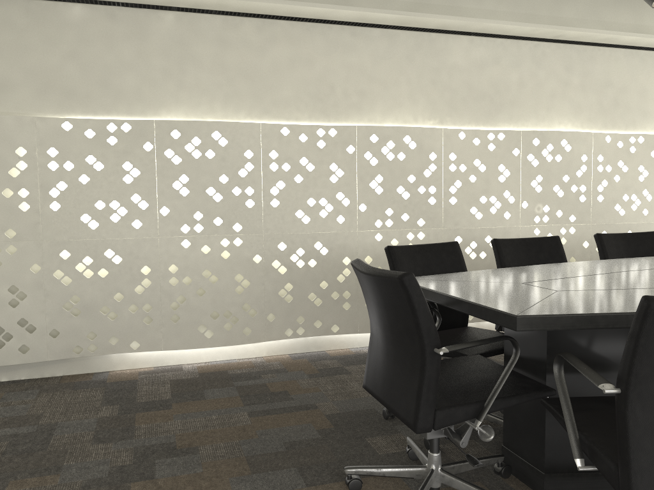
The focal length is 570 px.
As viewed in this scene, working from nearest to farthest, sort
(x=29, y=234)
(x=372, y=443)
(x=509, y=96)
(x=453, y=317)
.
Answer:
(x=372, y=443), (x=453, y=317), (x=29, y=234), (x=509, y=96)

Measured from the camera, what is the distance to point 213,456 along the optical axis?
83.6 inches

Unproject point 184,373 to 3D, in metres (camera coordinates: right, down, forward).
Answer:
(-0.79, 0.72, 3.16)

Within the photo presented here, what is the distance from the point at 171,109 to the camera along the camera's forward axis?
3.22 metres

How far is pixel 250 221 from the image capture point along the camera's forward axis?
132 inches

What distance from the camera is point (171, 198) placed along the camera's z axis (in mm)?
3195

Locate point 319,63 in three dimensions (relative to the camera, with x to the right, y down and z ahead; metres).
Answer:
(-0.05, -1.11, 3.45)

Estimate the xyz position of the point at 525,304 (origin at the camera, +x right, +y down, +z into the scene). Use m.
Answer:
(0.55, 0.16, 1.57)

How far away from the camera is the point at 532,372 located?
6.01 ft

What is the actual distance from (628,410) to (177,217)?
2570 mm

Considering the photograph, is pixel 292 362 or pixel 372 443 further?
pixel 292 362

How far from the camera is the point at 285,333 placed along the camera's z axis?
11.5 feet

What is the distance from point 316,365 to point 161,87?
5.95ft

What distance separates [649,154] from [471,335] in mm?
2792

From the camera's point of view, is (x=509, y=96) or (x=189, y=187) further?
(x=509, y=96)

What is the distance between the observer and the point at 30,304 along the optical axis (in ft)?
9.90

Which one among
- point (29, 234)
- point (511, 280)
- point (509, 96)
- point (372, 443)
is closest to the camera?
point (511, 280)

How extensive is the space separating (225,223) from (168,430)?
131 cm

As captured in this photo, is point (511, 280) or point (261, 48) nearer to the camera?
point (511, 280)

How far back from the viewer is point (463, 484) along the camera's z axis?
1719 millimetres

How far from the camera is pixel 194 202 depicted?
3.24 meters

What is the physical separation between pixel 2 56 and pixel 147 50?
0.73m

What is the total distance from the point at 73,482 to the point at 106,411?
673mm
